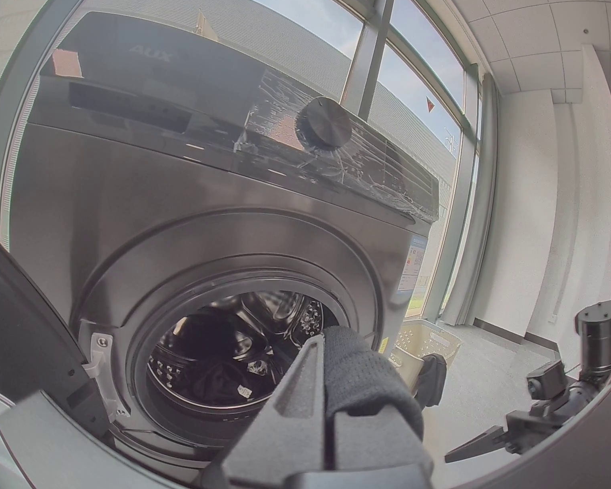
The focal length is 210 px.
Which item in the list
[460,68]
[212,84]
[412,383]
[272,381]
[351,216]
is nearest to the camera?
[212,84]

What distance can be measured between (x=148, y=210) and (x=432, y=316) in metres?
2.227

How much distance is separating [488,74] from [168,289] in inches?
128.90

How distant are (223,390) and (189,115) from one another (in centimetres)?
47.3

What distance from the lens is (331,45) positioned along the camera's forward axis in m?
0.832

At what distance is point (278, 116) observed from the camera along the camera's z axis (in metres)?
0.176

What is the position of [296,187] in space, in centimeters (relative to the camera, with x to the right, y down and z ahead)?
(-1.0, -5.8, 20.6)

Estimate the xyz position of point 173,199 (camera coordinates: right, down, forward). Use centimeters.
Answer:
(-11.3, -3.6, 15.8)

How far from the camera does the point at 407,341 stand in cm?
87.9

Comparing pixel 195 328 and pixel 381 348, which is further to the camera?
pixel 195 328

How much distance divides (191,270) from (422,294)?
200.4 centimetres

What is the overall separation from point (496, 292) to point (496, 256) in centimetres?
38.3

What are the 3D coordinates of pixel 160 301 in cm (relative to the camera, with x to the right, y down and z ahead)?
(-14.0, 5.6, 17.7)

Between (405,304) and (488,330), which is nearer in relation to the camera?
(405,304)

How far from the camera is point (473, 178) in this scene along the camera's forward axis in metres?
1.686

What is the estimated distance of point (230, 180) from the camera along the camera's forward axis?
0.578ft

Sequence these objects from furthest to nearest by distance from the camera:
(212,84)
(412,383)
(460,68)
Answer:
(460,68) → (412,383) → (212,84)

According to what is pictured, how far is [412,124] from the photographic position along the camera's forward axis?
1.208 m

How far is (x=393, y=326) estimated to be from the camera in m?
0.370

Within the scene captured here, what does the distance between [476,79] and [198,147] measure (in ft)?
9.600

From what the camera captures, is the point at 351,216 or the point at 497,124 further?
the point at 497,124

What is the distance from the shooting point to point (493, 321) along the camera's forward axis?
5.267ft

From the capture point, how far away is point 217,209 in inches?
7.05
